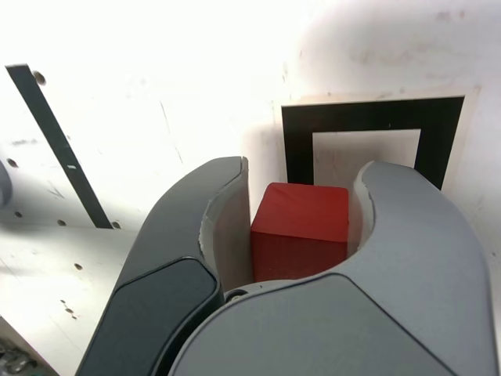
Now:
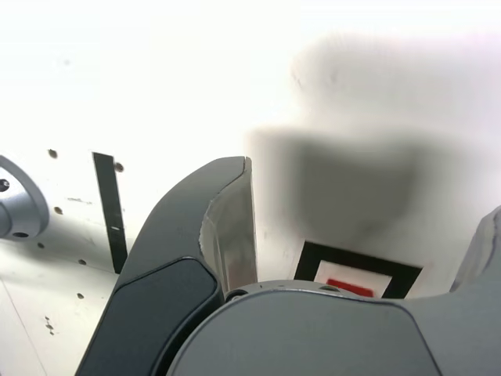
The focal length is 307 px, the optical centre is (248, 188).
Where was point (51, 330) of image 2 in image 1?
[72, 314]
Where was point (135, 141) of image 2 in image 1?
[38, 29]
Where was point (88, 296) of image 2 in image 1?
[85, 264]
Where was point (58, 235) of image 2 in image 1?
[25, 195]
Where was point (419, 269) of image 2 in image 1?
[460, 98]
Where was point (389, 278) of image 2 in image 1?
[417, 133]
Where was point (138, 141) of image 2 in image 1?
[41, 28]
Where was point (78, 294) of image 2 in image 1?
[76, 265]
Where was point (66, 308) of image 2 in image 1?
[72, 285]
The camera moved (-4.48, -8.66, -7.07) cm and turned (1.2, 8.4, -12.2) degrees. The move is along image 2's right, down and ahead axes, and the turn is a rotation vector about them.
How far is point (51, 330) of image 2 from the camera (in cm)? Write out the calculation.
Match in image 1: (72, 314)
Lens distortion: small
Without the rotation = (72, 314) rotated by (-1.2, -8.4, 12.2) degrees = (-23, 286)
Shift in x = -23 - 51 = -74 px
Pixels from centre = -23 - 248 = -271 px
Depth = (focal length × move right - pixels from centre × move ahead) / shift = (307 × (-4.48) - (-271) × (-7.07)) / (-74) = (-1375.36 - 1915.97) / (-74) = -3291.33 / (-74) = 44.5 cm
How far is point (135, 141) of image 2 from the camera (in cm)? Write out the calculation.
Match in image 1: (38, 29)
Lens distortion: small
Without the rotation = (38, 29) rotated by (-1.2, -8.4, 12.2) degrees = (12, -30)
Shift in y = -30 - 141 = -171 px
Pixels from centre = -30 - 188 = -218 px
Depth = (focal length × move down - pixels from centre × move ahead) / shift = (307 × (-8.66) - (-218) × (-7.07)) / (-171) = (-2658.62 - 1541.26) / (-171) = -4199.88 / (-171) = 24.6 cm
